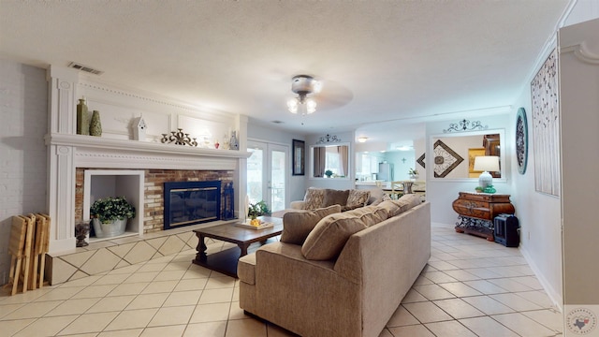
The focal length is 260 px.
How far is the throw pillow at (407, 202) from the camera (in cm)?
281.4
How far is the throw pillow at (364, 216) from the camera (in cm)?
205.9
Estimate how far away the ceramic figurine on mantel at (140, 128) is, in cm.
365.2
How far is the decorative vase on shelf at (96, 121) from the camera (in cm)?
321.7
